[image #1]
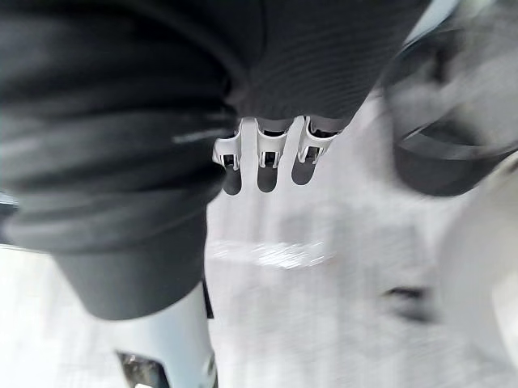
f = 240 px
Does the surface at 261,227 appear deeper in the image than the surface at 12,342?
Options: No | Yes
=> No
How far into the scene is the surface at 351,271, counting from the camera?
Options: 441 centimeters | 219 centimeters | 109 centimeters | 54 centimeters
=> 54 centimeters
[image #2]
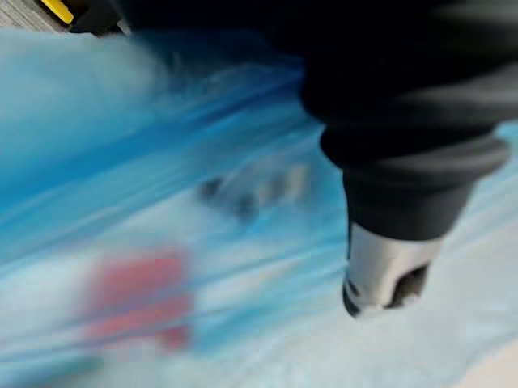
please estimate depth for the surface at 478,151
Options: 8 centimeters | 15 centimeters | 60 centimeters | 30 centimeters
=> 15 centimeters
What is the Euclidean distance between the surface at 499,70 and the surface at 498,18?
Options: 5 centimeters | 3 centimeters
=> 3 centimeters
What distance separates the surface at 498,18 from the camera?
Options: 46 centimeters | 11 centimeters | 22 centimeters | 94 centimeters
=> 11 centimeters
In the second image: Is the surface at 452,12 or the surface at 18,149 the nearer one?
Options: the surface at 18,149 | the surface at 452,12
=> the surface at 452,12
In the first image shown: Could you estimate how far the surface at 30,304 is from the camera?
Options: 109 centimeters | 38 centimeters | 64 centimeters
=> 109 centimeters
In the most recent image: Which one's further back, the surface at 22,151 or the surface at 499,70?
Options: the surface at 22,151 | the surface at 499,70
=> the surface at 22,151
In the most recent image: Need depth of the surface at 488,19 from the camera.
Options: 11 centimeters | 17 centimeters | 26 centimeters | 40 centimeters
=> 11 centimeters
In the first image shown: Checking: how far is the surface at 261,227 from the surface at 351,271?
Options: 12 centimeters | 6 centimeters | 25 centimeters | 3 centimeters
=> 25 centimeters
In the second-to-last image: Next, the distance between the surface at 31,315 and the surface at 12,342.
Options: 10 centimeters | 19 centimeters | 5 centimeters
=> 19 centimeters
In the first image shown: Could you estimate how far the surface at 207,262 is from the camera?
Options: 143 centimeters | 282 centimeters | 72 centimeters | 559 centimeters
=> 72 centimeters
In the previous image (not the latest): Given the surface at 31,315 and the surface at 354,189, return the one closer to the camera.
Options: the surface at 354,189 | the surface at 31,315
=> the surface at 354,189
